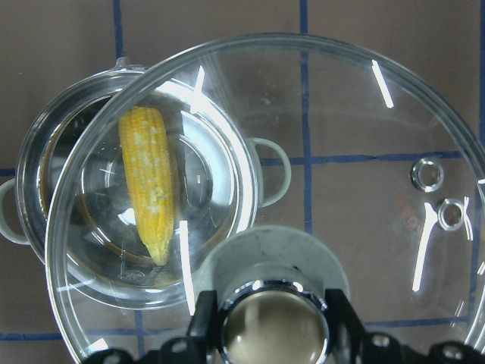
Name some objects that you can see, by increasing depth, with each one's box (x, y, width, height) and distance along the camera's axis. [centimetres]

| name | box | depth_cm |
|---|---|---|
| stainless steel pot | [0, 58, 146, 203] | 35.5 |
| yellow corn cob | [119, 107, 55, 158] | 35.8 |
| stainless steel pot | [66, 79, 225, 230] | 38.0 |
| small metal ring | [411, 157, 33, 36] | 47.7 |
| small metal ring | [437, 199, 28, 32] | 48.3 |

